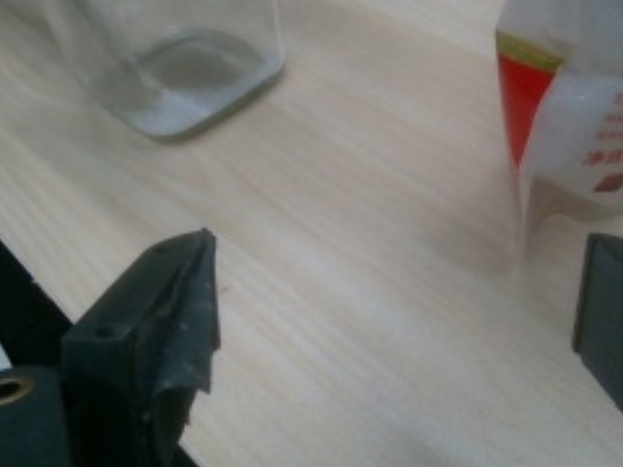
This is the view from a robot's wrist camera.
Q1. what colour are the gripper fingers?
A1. They're dark grey, close to black.

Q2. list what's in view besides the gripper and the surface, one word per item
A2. container, bag

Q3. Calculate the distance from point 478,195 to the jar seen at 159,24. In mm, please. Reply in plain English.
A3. That's roughly 123 millimeters.

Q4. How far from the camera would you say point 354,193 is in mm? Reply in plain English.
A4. Around 200 millimeters.

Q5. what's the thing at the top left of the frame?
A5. a clear container

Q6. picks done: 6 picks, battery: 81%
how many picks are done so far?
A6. 6 picks are done so far.

